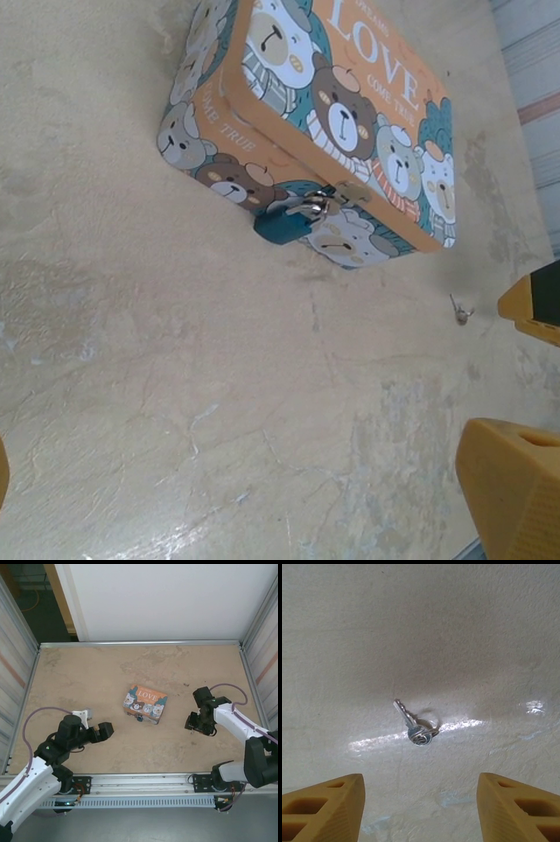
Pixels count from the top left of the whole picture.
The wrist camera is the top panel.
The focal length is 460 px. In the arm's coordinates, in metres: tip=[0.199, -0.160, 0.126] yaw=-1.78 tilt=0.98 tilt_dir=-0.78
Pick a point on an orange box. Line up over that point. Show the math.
Orange box: at (344, 105)
Where the gripper would land: (45, 432)
Gap right in the picture ≈ 0.101 m
Gap up in the picture ≈ 0.156 m
Picture right, in the arm's axes = (cos(yaw), sin(yaw)) = (cos(-1.78), sin(-1.78)) = (-0.208, -0.978)
Picture up, in the arm's axes = (-sin(yaw), cos(yaw)) = (0.978, -0.208)
Move = gap right × picture right + gap up × picture up = 0.101 × (-0.208, -0.978) + 0.156 × (0.978, -0.208) = (0.132, -0.131) m
Target = tip + move = (0.199, -0.160) + (0.132, -0.131) = (0.331, -0.291) m
Distance to move = √(0.132² + (-0.131)²) = 0.186 m
Lined up before moving (within 0.02 m)? 0.186 ≥ 0.02, so no
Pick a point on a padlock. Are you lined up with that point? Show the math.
Padlock: at (288, 216)
Where the gripper would land: (45, 432)
Gap right in the picture ≈ 0.111 m
Gap up in the picture ≈ 0.117 m
Picture right, in the arm's axes = (cos(yaw), sin(yaw)) = (cos(-1.78), sin(-1.78)) = (-0.208, -0.978)
Picture up, in the arm's axes = (-sin(yaw), cos(yaw)) = (0.978, -0.208)
Move = gap right × picture right + gap up × picture up = 0.111 × (-0.208, -0.978) + 0.117 × (0.978, -0.208) = (0.091, -0.133) m
Target = tip + move = (0.199, -0.160) + (0.091, -0.133) = (0.290, -0.293) m
Distance to move = √(0.091² + (-0.133)²) = 0.161 m
Lined up (within 0.02 m)? 0.161 ≥ 0.02, so no
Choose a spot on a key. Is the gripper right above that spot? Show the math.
Key: at (460, 309)
Where the gripper would land: (45, 432)
Gap right in the picture ≈ 0.361 m
Gap up in the picture ≈ 0.107 m
Picture right, in the arm's axes = (cos(yaw), sin(yaw)) = (cos(-1.78), sin(-1.78)) = (-0.208, -0.978)
Picture up, in the arm's axes = (-sin(yaw), cos(yaw)) = (0.978, -0.208)
Move = gap right × picture right + gap up × picture up = 0.361 × (-0.208, -0.978) + 0.107 × (0.978, -0.208) = (0.030, -0.375) m
Target = tip + move = (0.199, -0.160) + (0.030, -0.375) = (0.229, -0.535) m
Distance to move = √(0.030² + (-0.375)²) = 0.376 m
Lined up (within 0.02 m)? 0.376 ≥ 0.02, so no
